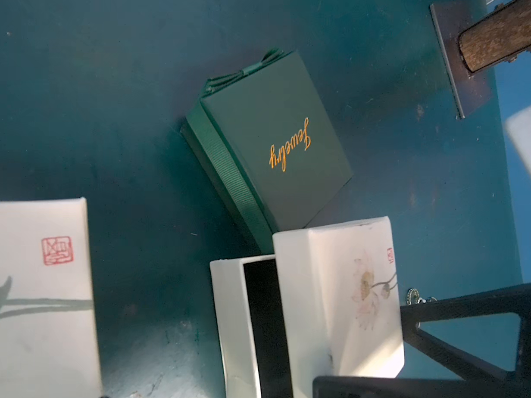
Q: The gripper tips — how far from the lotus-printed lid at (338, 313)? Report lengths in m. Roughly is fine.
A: approx. 0.06 m
